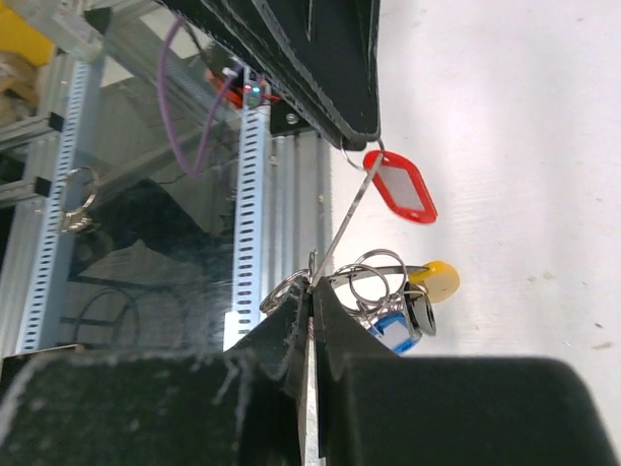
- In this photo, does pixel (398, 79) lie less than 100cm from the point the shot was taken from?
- Yep.
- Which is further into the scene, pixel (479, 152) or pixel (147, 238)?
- Pixel (147, 238).
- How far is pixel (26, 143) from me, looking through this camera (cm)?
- 73.2cm.
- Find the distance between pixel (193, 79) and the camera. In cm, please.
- 60.6cm.
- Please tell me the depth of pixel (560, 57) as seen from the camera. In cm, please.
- 39.2cm.
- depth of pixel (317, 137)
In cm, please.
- 48.4cm.
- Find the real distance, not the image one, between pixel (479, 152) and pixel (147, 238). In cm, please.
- 43.5cm.
